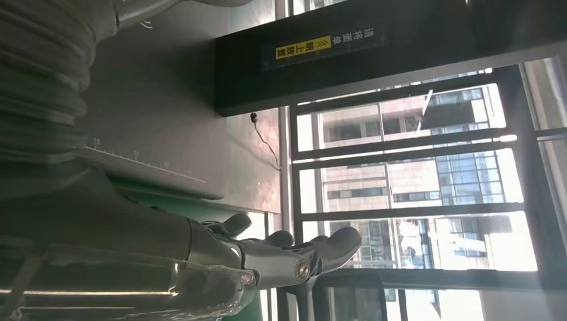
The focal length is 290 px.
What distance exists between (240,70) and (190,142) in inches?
6.31

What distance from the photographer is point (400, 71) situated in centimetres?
40.7

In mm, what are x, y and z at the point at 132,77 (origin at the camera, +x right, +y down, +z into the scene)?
(-174, -100, 330)

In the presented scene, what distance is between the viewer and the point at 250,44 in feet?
1.646

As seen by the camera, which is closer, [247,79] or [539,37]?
[539,37]

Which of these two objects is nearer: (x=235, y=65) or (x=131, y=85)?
(x=131, y=85)

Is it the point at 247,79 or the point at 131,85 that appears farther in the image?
the point at 247,79

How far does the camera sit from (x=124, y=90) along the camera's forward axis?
0.318m

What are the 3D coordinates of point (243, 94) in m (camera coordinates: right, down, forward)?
(-0.066, -0.117, 0.482)

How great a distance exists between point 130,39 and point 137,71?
0.037 m

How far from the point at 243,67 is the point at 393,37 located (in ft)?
0.795

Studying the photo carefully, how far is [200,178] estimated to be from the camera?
1.437 ft

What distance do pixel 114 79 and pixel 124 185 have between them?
0.120 metres

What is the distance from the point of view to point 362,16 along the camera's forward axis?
1.459 feet

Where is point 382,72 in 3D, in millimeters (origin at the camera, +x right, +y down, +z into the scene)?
(145, -133, 415)

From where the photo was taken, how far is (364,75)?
1.390 ft

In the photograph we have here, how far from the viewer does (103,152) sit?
0.290 m

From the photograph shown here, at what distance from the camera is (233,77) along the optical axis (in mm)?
495

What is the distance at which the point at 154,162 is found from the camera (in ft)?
1.154

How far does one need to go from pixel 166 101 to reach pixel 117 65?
7.7 cm

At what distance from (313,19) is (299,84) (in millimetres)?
118
